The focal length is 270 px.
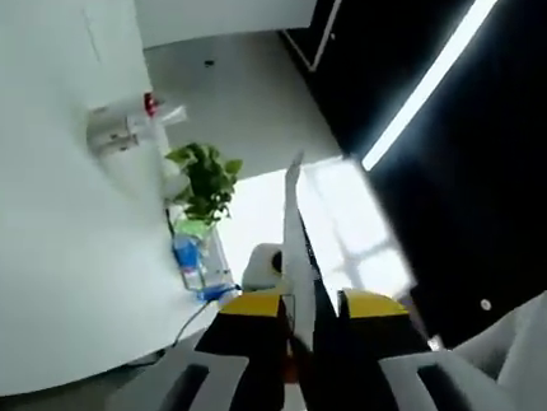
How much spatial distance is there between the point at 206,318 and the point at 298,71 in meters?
3.417

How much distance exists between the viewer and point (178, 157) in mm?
1224

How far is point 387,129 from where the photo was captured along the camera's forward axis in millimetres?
2207

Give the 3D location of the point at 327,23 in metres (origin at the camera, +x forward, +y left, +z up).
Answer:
(2.639, -0.585, 2.155)

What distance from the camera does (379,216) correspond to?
2.926 meters

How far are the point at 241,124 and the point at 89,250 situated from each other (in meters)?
2.860

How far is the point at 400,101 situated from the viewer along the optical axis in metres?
2.535

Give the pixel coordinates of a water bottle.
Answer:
[186,261]

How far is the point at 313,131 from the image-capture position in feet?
10.365

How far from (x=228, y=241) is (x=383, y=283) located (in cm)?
166.4

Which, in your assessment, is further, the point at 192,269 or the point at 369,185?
the point at 369,185

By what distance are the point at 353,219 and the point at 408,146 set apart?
3.310ft

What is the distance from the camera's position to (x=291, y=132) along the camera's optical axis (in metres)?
3.090

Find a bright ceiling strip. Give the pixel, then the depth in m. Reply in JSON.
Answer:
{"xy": [468, 27], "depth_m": 1.049}

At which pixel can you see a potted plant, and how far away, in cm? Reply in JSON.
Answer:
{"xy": [204, 180], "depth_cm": 113.8}

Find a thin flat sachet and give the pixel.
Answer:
(298, 246)

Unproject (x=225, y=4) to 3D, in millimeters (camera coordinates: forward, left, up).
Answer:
(2266, 602, 2088)

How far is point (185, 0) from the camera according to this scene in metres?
2.061

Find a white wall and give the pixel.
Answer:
[5, 180]

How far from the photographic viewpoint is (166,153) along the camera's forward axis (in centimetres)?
147.8

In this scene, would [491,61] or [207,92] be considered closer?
[491,61]
